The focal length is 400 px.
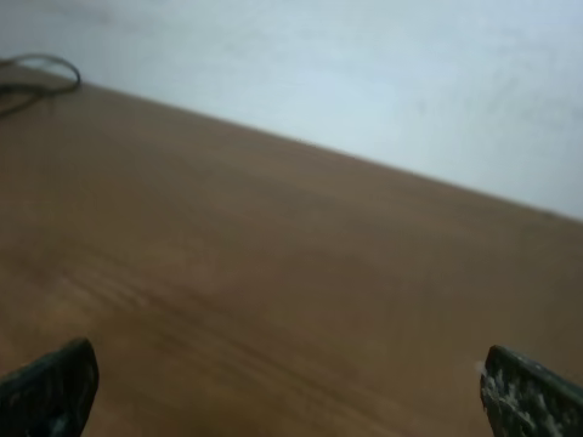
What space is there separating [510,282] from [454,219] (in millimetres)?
115

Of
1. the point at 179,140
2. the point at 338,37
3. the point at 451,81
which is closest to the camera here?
the point at 451,81

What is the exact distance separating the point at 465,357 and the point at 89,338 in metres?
0.284

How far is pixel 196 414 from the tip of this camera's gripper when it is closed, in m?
0.183

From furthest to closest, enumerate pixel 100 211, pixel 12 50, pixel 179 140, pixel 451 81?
pixel 12 50 > pixel 179 140 > pixel 451 81 > pixel 100 211

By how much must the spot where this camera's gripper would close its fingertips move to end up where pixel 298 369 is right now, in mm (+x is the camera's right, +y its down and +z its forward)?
(5, 73, 186)

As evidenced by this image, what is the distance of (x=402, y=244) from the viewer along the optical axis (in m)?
0.426

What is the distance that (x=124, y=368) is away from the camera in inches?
10.44

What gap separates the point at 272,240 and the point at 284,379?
0.527 ft

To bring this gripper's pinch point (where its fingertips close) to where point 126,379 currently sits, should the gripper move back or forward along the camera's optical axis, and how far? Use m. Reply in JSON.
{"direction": "forward", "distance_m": 0.164}

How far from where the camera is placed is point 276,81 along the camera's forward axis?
0.616 m

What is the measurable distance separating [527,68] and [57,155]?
0.602 m

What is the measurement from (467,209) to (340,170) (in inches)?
6.97

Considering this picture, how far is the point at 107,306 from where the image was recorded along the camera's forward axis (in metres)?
0.308

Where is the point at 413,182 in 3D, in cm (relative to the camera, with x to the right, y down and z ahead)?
(17.4, -5.1, 56.0)

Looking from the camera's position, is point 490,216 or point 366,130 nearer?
point 490,216

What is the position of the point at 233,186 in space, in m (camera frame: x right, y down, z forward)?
(-0.072, -0.040, 0.495)

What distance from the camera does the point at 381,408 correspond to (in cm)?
26.1

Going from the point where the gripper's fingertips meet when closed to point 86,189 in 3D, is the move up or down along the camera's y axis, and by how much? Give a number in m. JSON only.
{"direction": "up", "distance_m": 0.067}

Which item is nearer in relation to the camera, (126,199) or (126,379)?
(126,379)

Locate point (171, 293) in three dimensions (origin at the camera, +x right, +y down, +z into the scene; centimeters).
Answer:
(-9.9, 6.2, 32.9)

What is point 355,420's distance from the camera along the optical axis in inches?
9.95

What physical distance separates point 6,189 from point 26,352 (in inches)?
9.50

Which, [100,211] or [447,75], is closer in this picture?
[100,211]

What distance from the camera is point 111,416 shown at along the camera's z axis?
0.237 m

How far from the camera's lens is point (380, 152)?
0.596 metres

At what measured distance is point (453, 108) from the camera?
0.529 m
